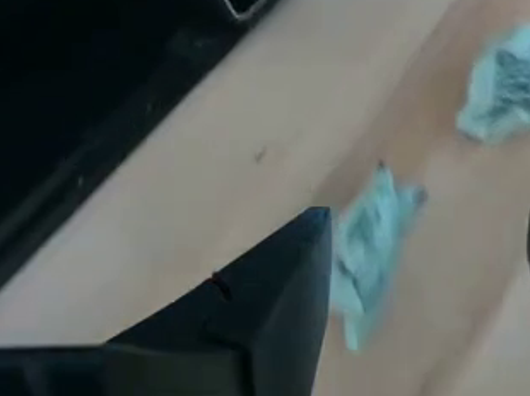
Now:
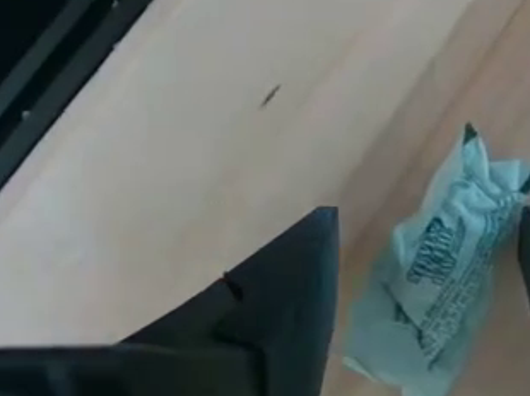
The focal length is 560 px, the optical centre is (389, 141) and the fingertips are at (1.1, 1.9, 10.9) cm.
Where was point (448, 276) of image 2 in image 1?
[373, 245]
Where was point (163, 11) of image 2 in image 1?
[187, 111]
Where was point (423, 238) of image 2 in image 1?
[356, 225]
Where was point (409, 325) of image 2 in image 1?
[348, 274]
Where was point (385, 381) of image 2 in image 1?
[335, 311]
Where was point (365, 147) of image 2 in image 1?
[320, 184]
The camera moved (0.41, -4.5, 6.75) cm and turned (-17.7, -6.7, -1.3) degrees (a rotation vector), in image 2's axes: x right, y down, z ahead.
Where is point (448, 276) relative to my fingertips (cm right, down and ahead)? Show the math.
Same point in image 1: (373, 245)
Lens distortion: small
Without the rotation = (373, 245) rotated by (17.7, 6.7, 1.3) degrees = (439, 71)
Disparity in y = 71 - 276 = -205 px
Pixels from centre = 71 - 141 = -70 px
Depth = (focal length * move down - pixels from centre * move ahead) / disparity = (560 * (-4.5) - (-70) * 6.75) / (-205) = (-2520 - (-472.5)) / (-205) = -2047.5 / (-205) = 10.0 cm
Right of the camera = (x - centre x) * depth / focal length = (448 - 389) * 10.0 / 560 = 1.1 cm
Down from the camera = (y - centre y) * depth / focal length = (276 - 141) * 10.0 / 560 = 2.4 cm
From the fingertips = (right, down, depth) - fingertips = (1.1, 2.4, 10.0) - (1.1, 1.9, 10.9) = (0.0, 0.5, -0.9) cm
Would the fingertips close on that exact spot? yes
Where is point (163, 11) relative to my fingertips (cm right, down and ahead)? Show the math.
Same point in image 1: (187, 111)
Lens distortion: small
Without the rotation = (187, 111) rotated by (17.7, 6.7, 1.3) degrees = (251, -71)
Disparity in x = 251 - 163 = 88 px
Pixels from centre = 251 - 389 = -138 px
Depth = (focal length * move right - pixels from centre * move ahead) / disparity = (560 * 0.41 - (-138) * 6.75) / 88 = (229.6 - (-931.5)) / 88 = 1161.1 / 88 = 13.2 cm
Right of the camera = (x - centre x) * depth / focal length = (163 - 389) * 13.2 / 560 = -5.3 cm
Down from the camera = (y - centre y) * depth / focal length = (11 - 141) * 13.2 / 560 = -3.1 cm
From the fingertips = (right, down, depth) - fingertips = (-5.3, -3.1, 13.2) - (1.1, 1.9, 10.9) = (-6.4, -5.0, 2.3) cm
Would the fingertips close on that exact spot? no
